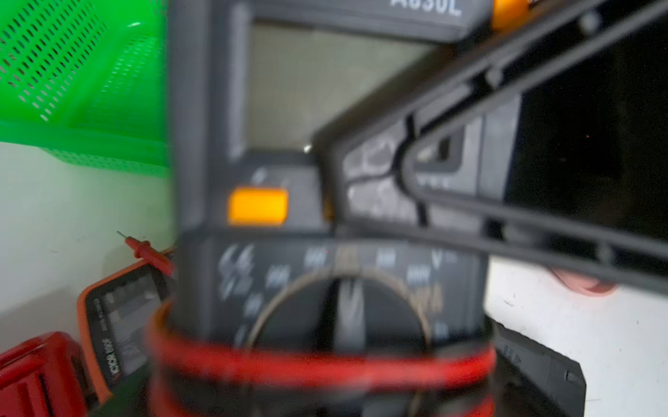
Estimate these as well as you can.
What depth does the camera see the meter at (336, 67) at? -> 0.06 m
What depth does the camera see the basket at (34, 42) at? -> 0.28 m
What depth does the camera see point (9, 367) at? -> 0.20 m
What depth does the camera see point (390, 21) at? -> 0.06 m
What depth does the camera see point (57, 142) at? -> 0.21 m
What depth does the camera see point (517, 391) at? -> 0.08 m
